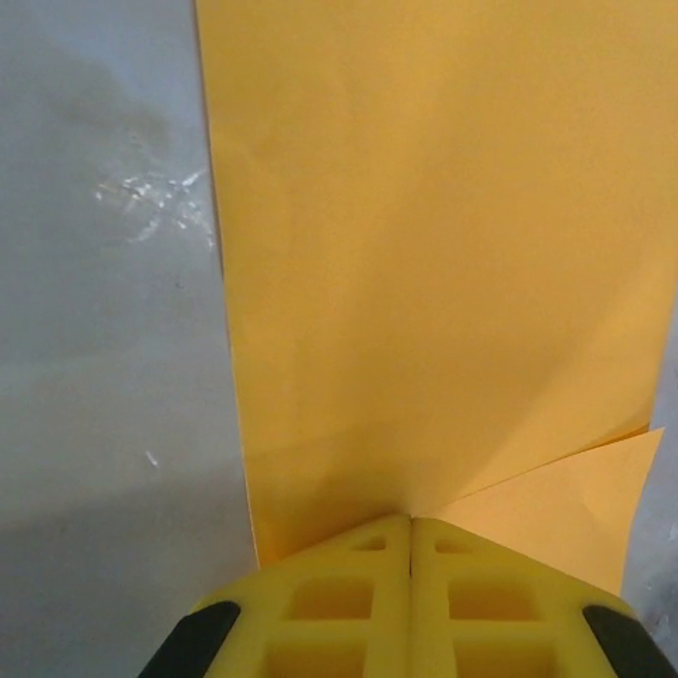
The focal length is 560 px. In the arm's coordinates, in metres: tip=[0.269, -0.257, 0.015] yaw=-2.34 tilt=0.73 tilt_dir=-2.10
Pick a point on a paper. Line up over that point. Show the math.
Paper: at (458, 254)
Going straight down, the gripper lands at: (402, 540)
Offset right in the image ≈ 0.009 m
Offset up in the image ≈ 0.048 m
Image right, in the arm's axes = (cos(yaw), sin(yaw)) = (cos(-2.34), sin(-2.34)) = (-0.696, -0.718)
Image up, in the arm's axes = (-sin(yaw), cos(yaw)) = (0.718, -0.696)
Move = offset right · image right + offset up · image up = 0.009 · (-0.696, -0.718) + 0.048 · (0.718, -0.696) = (0.028, -0.040) m
Target = tip + move = (0.269, -0.257) + (0.028, -0.040) = (0.297, -0.297) m
Distance to move = √(0.028² + (-0.040)²) = 0.049 m
Lined up to begin with (within 0.02 m)? 0.049 ≥ 0.02, so no
